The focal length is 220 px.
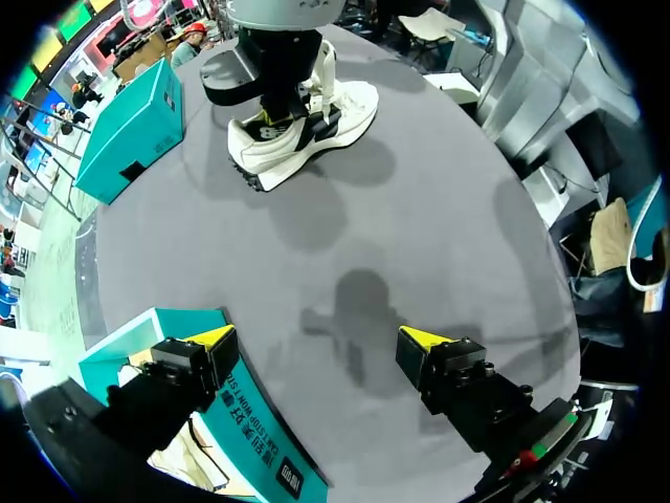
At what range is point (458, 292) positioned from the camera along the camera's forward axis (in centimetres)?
28.4

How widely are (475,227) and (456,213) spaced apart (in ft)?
0.138

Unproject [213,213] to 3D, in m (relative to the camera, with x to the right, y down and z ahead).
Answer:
(-0.194, -0.064, 0.336)

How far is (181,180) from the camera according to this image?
360 mm

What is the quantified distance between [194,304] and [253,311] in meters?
0.108

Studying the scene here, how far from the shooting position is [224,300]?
0.987ft

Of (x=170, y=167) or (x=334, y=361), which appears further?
(x=170, y=167)

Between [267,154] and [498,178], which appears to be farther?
[498,178]

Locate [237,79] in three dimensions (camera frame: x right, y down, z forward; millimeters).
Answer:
(-83, -157, 144)

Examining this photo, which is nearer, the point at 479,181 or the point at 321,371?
the point at 321,371

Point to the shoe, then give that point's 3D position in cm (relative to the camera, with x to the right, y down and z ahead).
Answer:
[315,126], at (-1.8, -18.1, 28.7)

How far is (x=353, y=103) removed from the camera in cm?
30.4

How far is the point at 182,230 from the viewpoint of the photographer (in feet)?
1.093

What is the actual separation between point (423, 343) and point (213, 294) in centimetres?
31.0

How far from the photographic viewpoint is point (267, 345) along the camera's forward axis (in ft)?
0.929

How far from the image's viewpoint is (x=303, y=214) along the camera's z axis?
32.6cm

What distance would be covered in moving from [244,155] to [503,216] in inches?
17.24

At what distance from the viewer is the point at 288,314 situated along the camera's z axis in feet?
0.959
